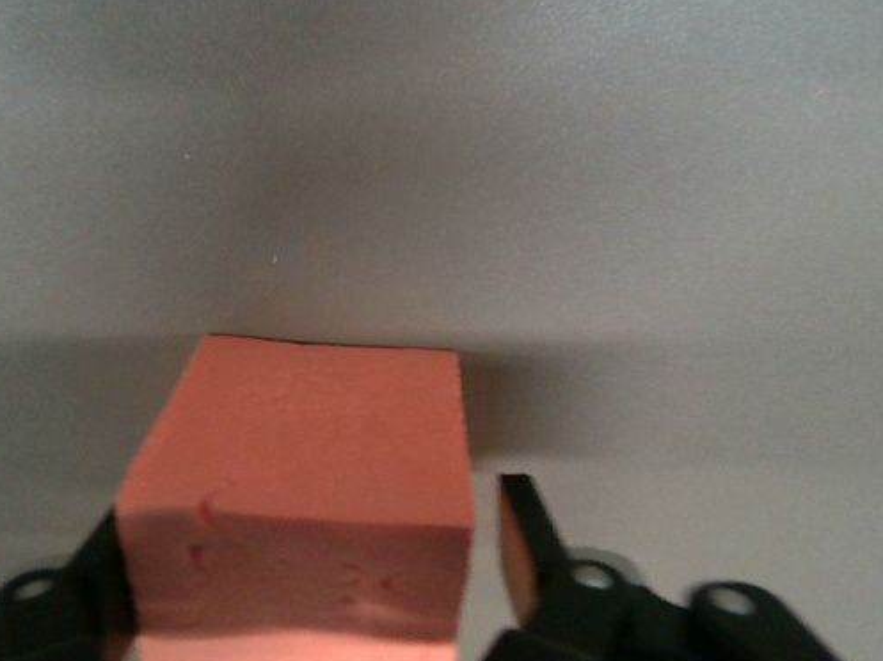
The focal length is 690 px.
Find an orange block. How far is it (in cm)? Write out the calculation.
Position in the image: (294, 509)
Edges: (118, 504), (471, 504)
Apparent size = 471 - 118 = 353 px
Real size ≈ 6.3 cm
Distance from the camera = focal length · real size / apparent size = 690 · 6.3 / 353 = 12.3 cm
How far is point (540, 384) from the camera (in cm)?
17.4
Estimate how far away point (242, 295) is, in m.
0.17
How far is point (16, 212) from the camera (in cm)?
16.2
